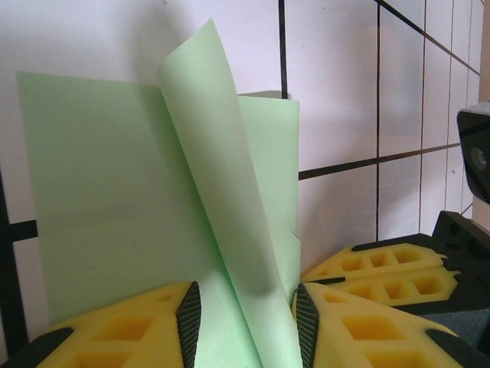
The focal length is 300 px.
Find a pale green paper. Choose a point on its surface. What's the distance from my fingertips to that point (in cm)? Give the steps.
Where the fingertips would meet: pixel (248, 296), depth ≈ 9.4 cm
Pale green paper: pixel (194, 76), depth ≈ 8.3 cm
Ahead = object depth - fingertip depth = 8.3 - 9.4 = -1.1 cm
Right of the fingertips ≈ -1.5 cm
Down from the fingertips ≈ -6.4 cm
Distance = √(ahead² + right² + down²) = √((-1.1)² + (-1.5)² + (-6.4)²) = 6.7 cm
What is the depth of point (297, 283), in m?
0.14
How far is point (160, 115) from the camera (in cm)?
8.8
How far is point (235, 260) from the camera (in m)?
0.10
